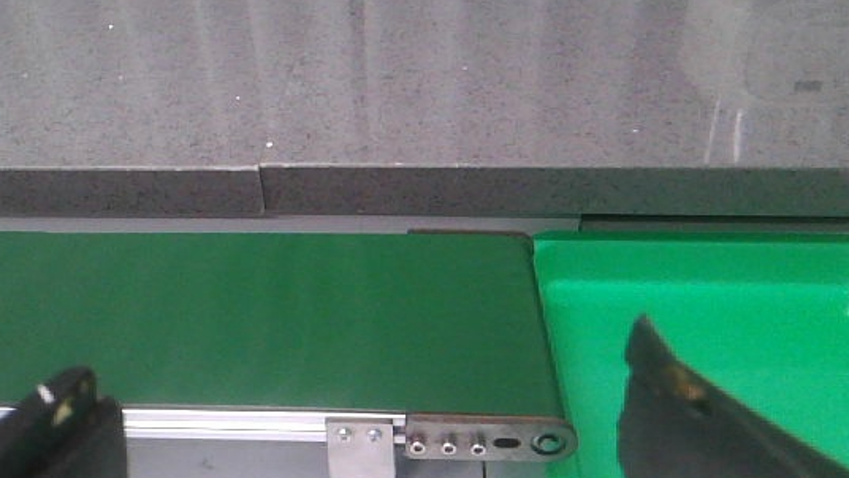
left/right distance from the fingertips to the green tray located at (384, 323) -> About 1.4 cm right.
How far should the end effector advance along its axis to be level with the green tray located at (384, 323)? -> 28.5 cm ahead.
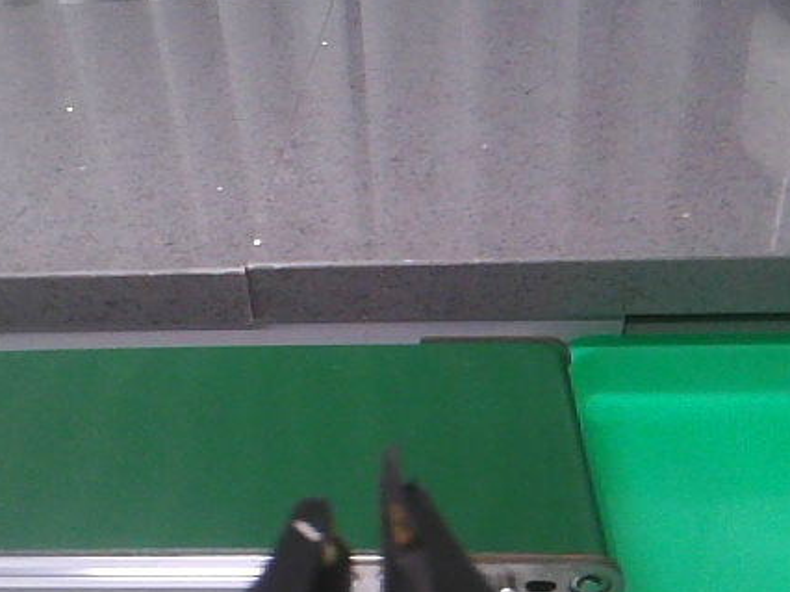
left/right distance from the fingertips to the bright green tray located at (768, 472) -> About 22.5 cm right.
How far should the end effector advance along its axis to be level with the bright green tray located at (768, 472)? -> 34.2 cm ahead.
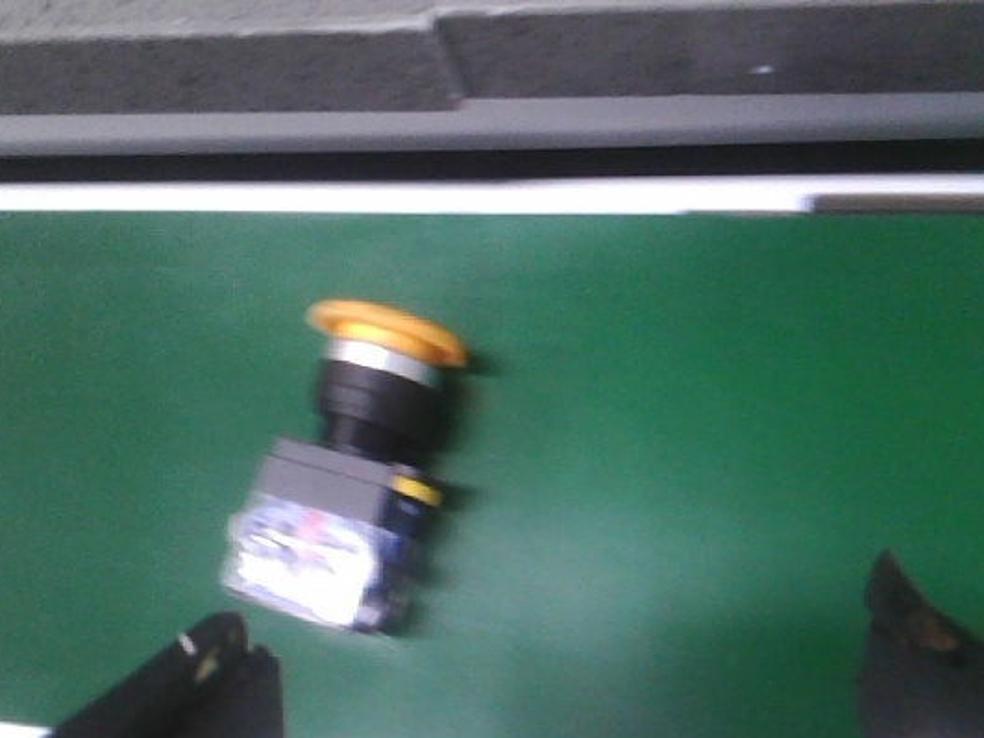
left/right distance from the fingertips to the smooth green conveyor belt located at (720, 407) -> About 4.1 cm right.
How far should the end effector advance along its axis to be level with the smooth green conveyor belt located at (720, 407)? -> 12.1 cm ahead.
